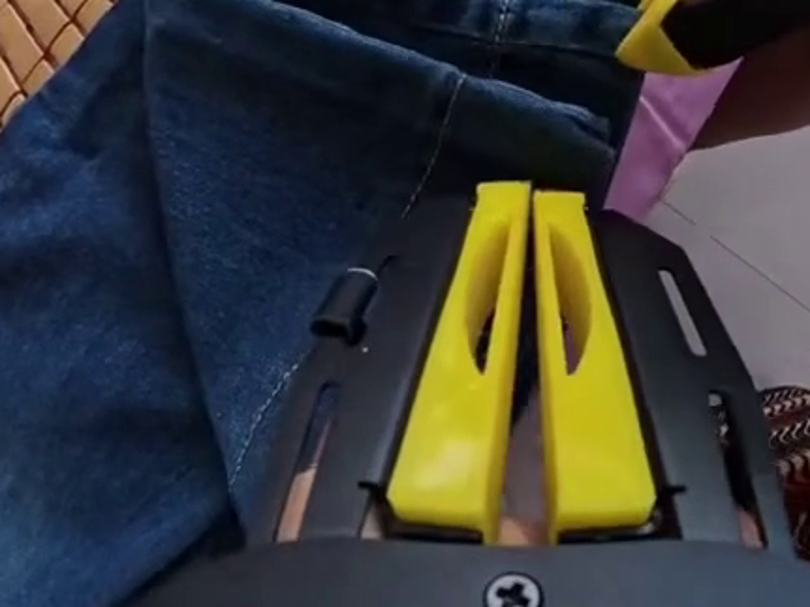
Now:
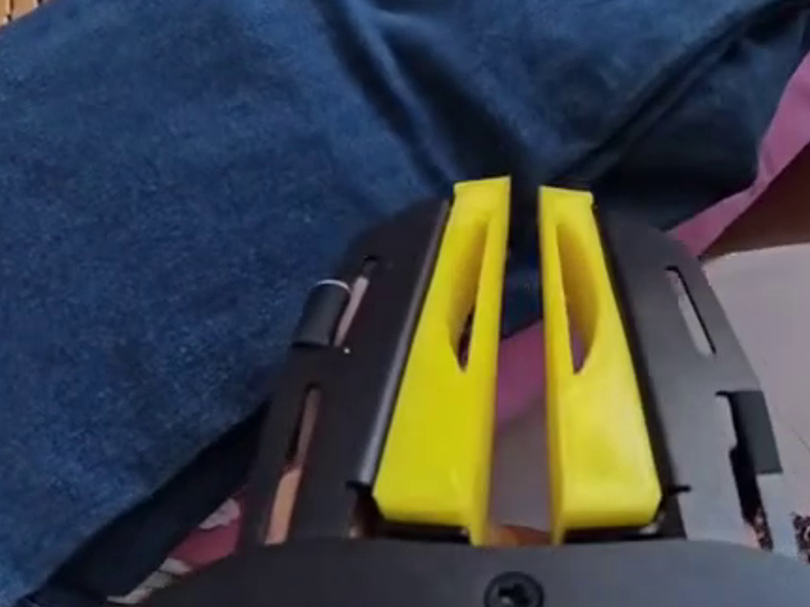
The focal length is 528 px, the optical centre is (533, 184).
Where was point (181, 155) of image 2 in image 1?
[92, 337]
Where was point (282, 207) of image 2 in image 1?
[192, 364]
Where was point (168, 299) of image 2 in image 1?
[137, 474]
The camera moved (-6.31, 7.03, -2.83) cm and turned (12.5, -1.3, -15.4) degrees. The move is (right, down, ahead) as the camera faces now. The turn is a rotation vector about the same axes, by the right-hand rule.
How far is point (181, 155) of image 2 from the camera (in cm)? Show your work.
In image 1: (92, 337)
Lens distortion: too large to triangulate
Depth by eye ≈ 21.6 cm
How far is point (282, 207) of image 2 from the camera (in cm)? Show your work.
In image 1: (192, 364)
Lens distortion: too large to triangulate
Depth by eye ≈ 21.8 cm
